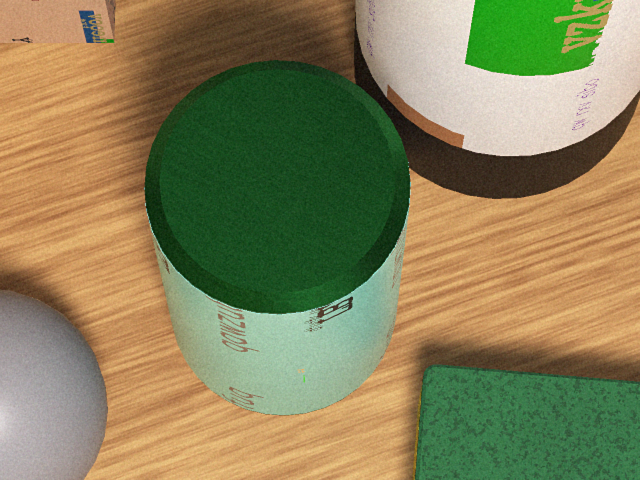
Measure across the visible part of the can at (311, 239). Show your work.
Actual size ≈ 6.4 cm
Edge pixels: (150, 229), (404, 246)
Size in pixels = √((404 − 150)² + (246 − 229)²) = 255 px
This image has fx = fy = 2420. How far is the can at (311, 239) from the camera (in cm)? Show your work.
Depth = focal length × actual size / size in pixels = 2420 × 6.4 / 255 = 60.7 cm
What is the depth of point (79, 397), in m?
0.650
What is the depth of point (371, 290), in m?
0.606
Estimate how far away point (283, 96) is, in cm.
60.1
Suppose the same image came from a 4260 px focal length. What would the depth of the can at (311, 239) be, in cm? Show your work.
Depth = focal length × actual size / size in pixels = 4260 × 6.4 / 255 = 106.9 cm
